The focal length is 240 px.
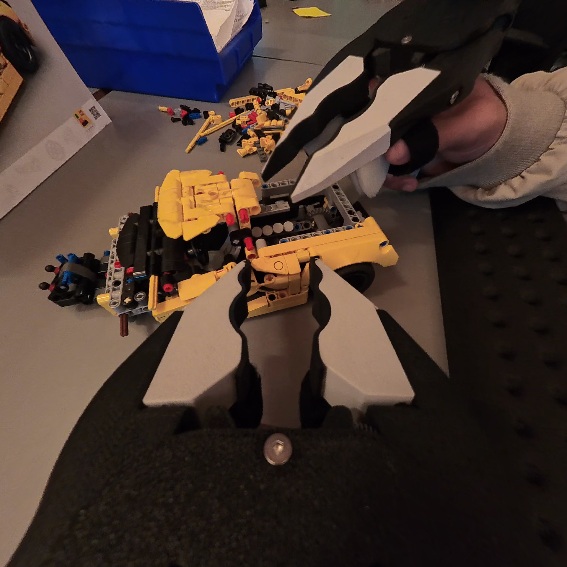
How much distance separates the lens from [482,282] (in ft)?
0.594

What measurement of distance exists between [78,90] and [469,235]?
46.0 centimetres

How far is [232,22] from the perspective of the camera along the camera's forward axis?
0.358m

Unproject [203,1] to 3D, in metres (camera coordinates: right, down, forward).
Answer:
(-0.124, -0.436, 0.368)

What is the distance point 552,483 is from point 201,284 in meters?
0.215

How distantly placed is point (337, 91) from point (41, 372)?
27.5 centimetres

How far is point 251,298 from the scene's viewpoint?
0.580 ft

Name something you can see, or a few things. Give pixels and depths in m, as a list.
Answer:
- blue bin (147, 52): 0.317 m
- grey table (76, 353): 0.170 m
- yellow side panel (282, 267): 0.151 m
- black dotted mat (506, 306): 0.168 m

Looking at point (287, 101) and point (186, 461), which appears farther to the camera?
point (287, 101)

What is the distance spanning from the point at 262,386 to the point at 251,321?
0.157ft

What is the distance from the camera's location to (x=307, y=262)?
15.7 cm

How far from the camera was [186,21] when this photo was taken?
0.279 metres

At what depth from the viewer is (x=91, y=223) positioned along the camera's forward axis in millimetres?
233

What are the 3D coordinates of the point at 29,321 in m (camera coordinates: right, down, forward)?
(-0.194, 0.029, 0.182)

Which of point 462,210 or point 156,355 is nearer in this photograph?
point 156,355

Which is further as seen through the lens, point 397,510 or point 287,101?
point 287,101

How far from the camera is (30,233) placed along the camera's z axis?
0.226m

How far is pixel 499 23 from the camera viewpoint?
5.18 inches
